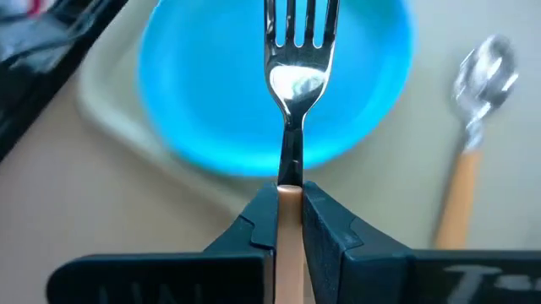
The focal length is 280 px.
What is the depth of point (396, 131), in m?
0.247
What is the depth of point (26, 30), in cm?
31.1
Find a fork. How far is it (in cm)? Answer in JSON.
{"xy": [297, 64], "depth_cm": 11.5}
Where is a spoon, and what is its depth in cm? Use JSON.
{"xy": [487, 77], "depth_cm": 24.7}
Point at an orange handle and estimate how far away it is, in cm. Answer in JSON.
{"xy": [451, 235], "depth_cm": 21.5}
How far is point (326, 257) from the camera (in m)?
0.075
